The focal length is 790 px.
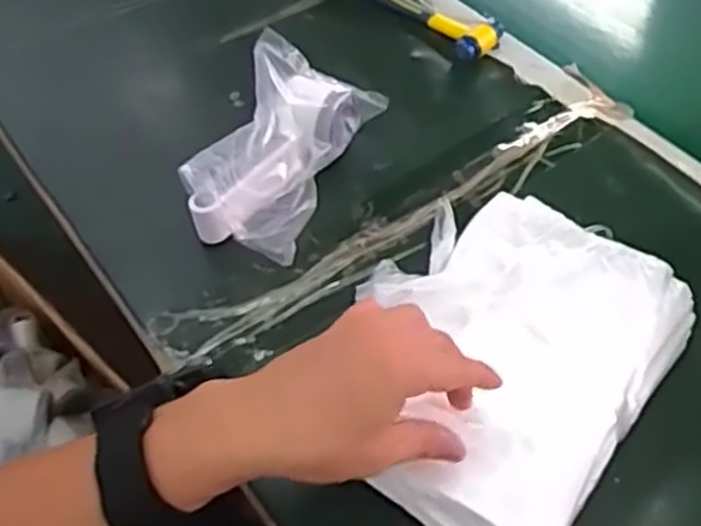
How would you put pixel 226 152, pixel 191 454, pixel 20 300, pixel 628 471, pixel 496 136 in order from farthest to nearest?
1. pixel 20 300
2. pixel 496 136
3. pixel 226 152
4. pixel 628 471
5. pixel 191 454

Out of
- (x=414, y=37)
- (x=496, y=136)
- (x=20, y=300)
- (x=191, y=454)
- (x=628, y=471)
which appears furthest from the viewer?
(x=20, y=300)

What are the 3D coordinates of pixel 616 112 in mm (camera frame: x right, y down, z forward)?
(240, -135, 689)

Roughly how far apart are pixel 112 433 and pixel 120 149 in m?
0.377

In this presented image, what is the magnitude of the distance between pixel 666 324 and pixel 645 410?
56 mm

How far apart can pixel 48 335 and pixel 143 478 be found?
0.726 m

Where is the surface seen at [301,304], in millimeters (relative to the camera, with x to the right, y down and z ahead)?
(-33, 29, 577)

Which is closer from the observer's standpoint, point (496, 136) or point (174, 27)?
point (496, 136)

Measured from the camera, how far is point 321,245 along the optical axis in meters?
0.613

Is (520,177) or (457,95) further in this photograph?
(457,95)

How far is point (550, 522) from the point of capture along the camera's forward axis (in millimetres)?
432

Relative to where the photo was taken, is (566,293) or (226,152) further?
(226,152)

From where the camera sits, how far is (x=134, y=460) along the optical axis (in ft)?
1.273

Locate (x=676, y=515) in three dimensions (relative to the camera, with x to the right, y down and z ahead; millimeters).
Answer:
(192, 148, 466)

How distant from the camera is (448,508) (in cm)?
44.4

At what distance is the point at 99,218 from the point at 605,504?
430mm

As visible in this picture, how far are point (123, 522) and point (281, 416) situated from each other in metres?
0.084

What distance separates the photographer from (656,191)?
1.964ft

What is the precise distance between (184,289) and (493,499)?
28.5cm

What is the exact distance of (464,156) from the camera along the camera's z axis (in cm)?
66.5

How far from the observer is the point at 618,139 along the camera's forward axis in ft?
2.092

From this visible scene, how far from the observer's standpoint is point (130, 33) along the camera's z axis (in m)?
0.803

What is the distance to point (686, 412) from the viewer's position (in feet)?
1.648
